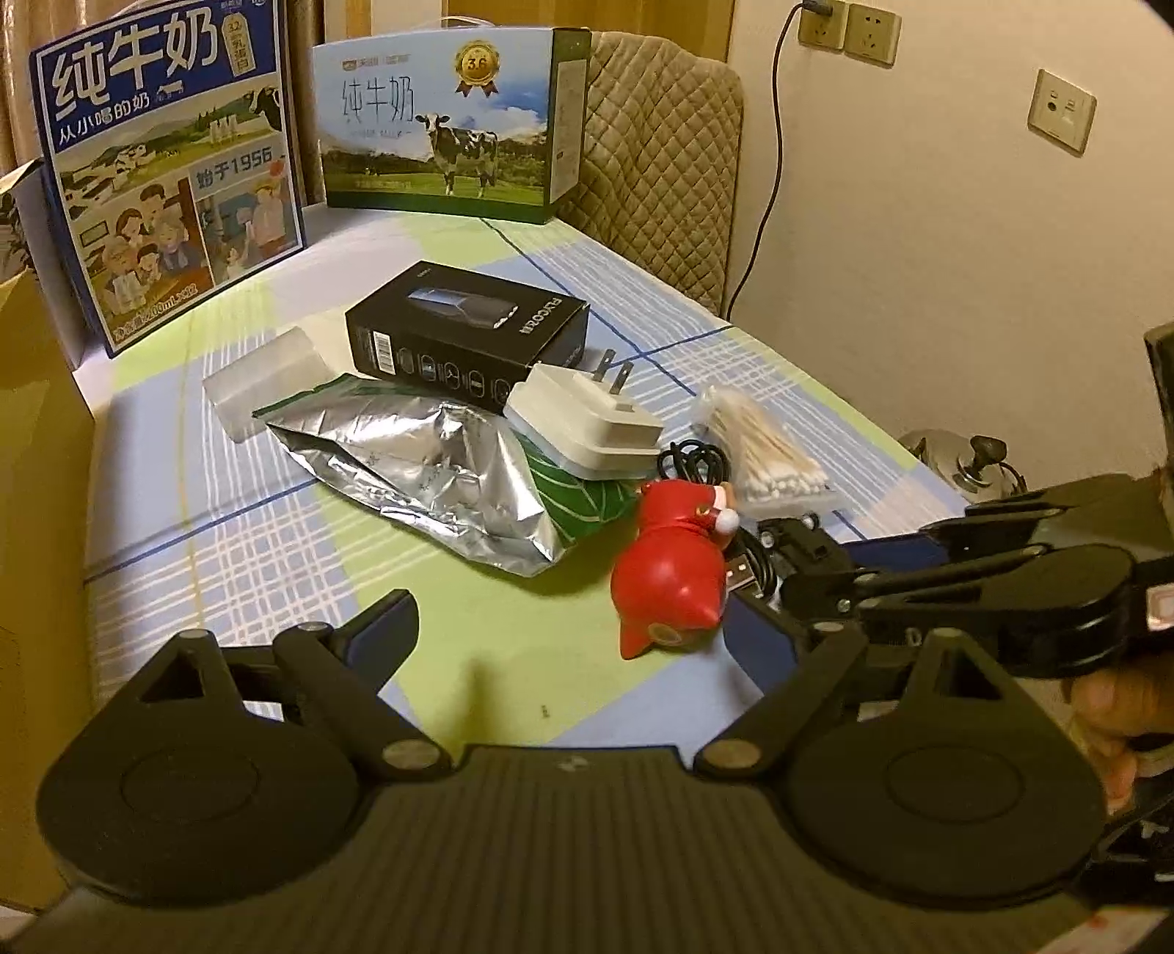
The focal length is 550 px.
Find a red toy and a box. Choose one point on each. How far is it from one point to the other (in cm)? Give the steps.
Red toy: at (670, 577), depth ≈ 18.8 cm
Box: at (430, 120), depth ≈ 45.2 cm
Difference across the image ≈ 41.7 cm
Depth difference = 45.2 - 18.8 = 26.4 cm
Total distance = √(difference across the image² + depth difference²) = √(41.7² + 26.4²) = 49.4 cm
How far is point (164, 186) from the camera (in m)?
0.304
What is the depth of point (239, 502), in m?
0.250
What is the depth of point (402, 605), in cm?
12.7
